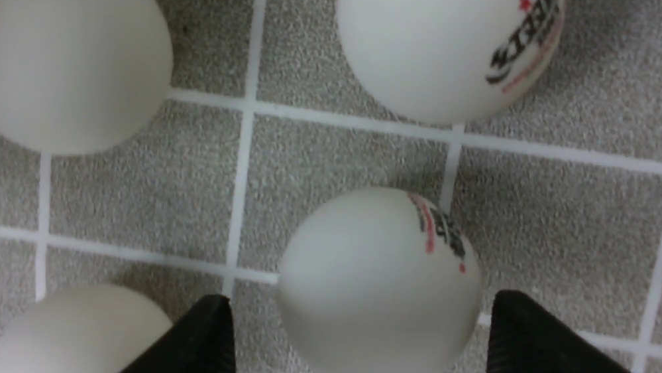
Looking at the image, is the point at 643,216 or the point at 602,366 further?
the point at 643,216

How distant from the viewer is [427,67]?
3.91 inches

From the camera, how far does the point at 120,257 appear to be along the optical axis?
0.497ft

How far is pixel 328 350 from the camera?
0.353 feet

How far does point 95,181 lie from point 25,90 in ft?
0.138

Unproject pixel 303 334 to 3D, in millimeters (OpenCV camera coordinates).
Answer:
(-5, 27, 109)

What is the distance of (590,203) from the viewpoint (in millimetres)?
133

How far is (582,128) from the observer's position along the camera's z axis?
0.429 feet

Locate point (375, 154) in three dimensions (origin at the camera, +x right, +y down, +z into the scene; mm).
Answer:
(10, -7, 138)

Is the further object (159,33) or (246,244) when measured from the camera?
(246,244)

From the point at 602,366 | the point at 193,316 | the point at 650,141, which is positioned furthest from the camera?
the point at 650,141

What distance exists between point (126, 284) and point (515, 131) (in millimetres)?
101

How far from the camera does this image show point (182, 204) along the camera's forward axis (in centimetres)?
14.7

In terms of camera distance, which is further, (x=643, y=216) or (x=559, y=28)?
(x=643, y=216)

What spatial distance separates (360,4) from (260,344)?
8.8 cm

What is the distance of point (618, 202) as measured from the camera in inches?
5.20

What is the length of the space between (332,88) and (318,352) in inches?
2.34

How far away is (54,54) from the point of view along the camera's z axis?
0.356 feet

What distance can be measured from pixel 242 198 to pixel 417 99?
0.185 ft

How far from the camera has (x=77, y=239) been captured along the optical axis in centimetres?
15.2

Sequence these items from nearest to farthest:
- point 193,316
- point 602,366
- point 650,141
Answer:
point 602,366 < point 193,316 < point 650,141

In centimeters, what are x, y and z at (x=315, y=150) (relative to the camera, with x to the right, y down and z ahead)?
(-0.4, -0.8, 14.0)

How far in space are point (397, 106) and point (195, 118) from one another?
0.180ft
